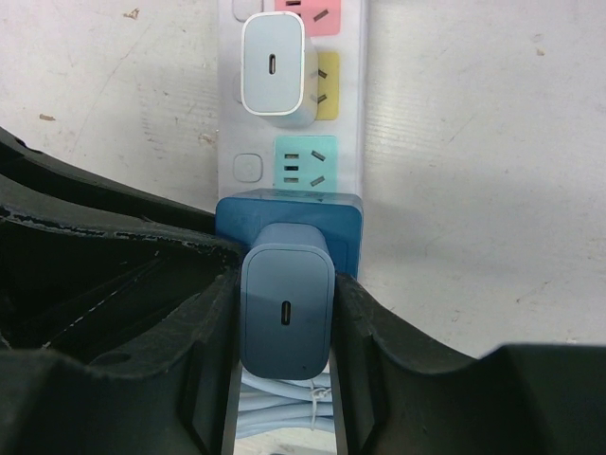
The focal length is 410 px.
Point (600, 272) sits 22.7 centimeters from the camera.
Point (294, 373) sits 12.5 centimeters from the camera.
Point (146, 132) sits 26.2 centimeters from the camera.
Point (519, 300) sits 23.6 centimeters from the camera.
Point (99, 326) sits 13.6 centimeters from the camera.
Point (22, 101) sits 27.5 centimeters from the camera.
